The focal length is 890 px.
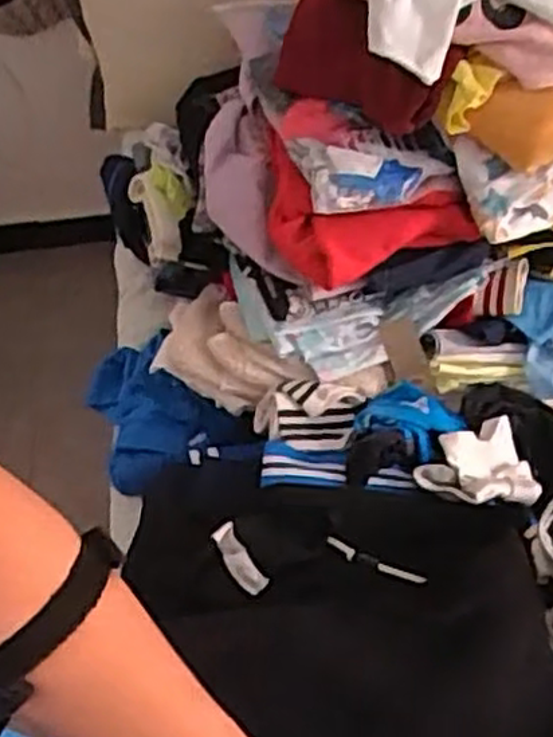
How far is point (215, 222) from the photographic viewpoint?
41.28 inches

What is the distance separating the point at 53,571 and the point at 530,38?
2.262 feet

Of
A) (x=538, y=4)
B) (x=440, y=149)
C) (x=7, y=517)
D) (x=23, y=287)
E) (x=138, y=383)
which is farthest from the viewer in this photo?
(x=23, y=287)

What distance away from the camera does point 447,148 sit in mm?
907

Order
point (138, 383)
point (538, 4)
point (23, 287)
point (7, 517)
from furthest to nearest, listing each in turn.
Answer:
point (23, 287)
point (138, 383)
point (538, 4)
point (7, 517)

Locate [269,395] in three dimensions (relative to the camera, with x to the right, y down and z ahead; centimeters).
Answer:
(-0.7, 2.9, 97.2)

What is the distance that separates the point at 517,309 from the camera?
0.94 metres

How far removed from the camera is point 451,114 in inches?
32.96

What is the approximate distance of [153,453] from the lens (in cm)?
102.8

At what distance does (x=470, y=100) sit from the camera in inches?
33.20

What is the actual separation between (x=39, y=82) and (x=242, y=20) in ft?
2.07

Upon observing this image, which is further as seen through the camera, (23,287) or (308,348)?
(23,287)

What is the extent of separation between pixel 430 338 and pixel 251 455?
0.23 metres

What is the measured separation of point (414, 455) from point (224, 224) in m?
0.35

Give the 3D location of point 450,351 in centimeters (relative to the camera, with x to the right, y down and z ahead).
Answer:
(18.8, -1.9, 95.6)

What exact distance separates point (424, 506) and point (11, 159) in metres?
1.24

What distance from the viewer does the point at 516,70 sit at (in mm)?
852

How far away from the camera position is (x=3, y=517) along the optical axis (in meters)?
0.40

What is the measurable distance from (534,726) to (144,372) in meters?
0.59

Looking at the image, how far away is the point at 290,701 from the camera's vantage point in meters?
0.70

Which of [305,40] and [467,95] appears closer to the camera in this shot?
[467,95]

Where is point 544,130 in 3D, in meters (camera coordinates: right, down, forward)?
(0.252, -0.223, 0.830)
